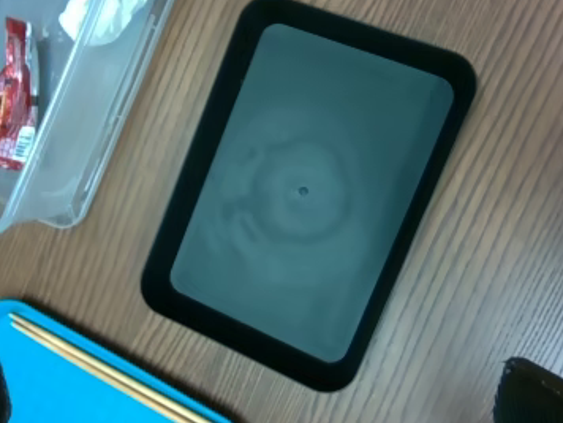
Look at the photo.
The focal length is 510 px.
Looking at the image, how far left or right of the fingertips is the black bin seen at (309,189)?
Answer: Right 0.048 m
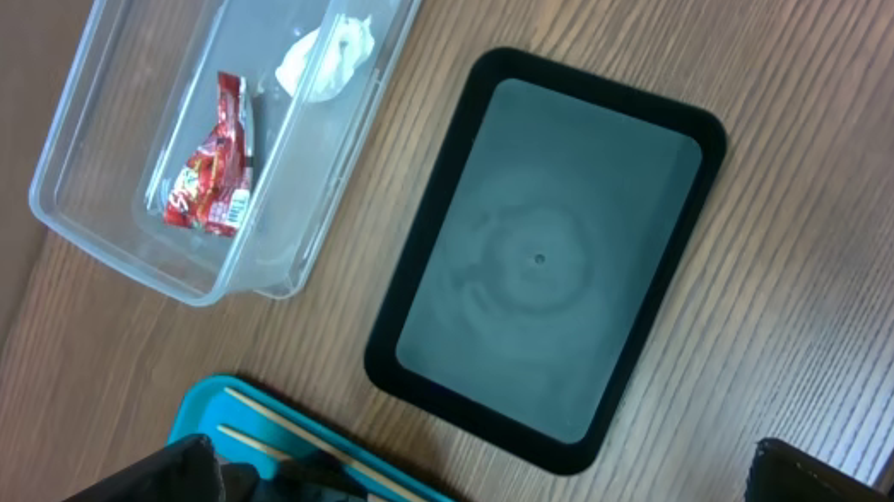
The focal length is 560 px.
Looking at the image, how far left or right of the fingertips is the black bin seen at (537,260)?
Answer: Right 0.042 m
